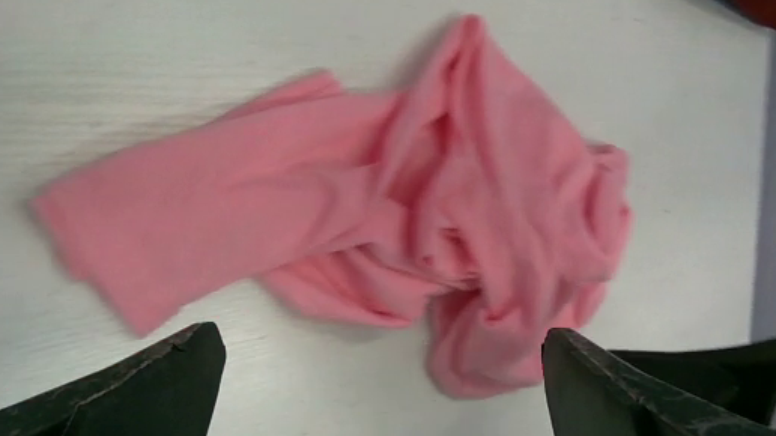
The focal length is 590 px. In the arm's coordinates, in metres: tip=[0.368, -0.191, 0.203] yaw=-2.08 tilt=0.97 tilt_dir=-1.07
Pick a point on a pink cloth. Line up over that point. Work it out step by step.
Pink cloth: pixel (450, 193)
Going straight down, the gripper lands at: (172, 275)
Gap right in the image ≈ 0.149 m
Gap up in the image ≈ 0.041 m
Image right, in the arm's axes = (cos(yaw), sin(yaw)) = (cos(-2.08), sin(-2.08)) = (-0.487, -0.873)
Image up, in the arm's axes = (-sin(yaw), cos(yaw)) = (0.873, -0.487)
Move = gap right * image right + gap up * image up = 0.149 * (-0.487, -0.873) + 0.041 * (0.873, -0.487) = (-0.037, -0.150) m
Goal = tip + move = (0.368, -0.191) + (-0.037, -0.150) = (0.331, -0.341) m
Distance to move = sqrt((-0.037)^2 + (-0.150)^2) = 0.154 m
Lined up already (within 0.02 m)? 0.154 >= 0.02, so no
